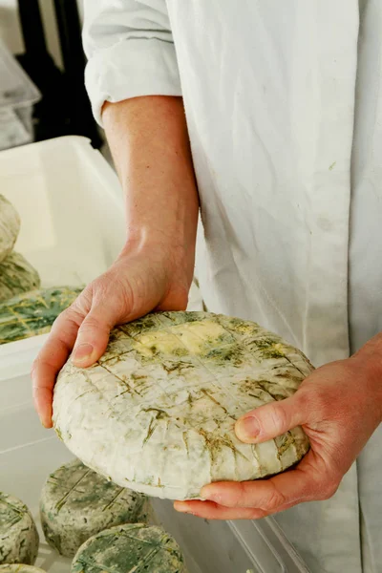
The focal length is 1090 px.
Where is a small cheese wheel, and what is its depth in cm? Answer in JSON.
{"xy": [84, 506], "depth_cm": 96.8}
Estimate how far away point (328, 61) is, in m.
0.856
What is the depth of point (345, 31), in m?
0.839
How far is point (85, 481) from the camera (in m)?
0.992
